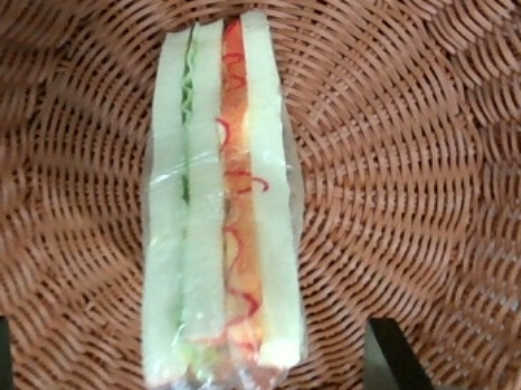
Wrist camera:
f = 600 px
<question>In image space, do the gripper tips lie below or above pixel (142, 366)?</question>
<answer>above</answer>
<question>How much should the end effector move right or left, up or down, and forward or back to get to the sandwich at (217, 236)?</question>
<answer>0.6 centimeters right, 1.3 centimeters up, 3.6 centimeters forward</answer>
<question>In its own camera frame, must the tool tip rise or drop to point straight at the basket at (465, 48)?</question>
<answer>up</answer>
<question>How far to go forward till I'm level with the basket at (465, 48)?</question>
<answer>approx. 11.4 centimeters</answer>
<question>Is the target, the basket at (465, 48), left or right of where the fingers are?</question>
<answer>right</answer>
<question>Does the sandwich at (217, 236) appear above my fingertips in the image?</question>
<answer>yes</answer>
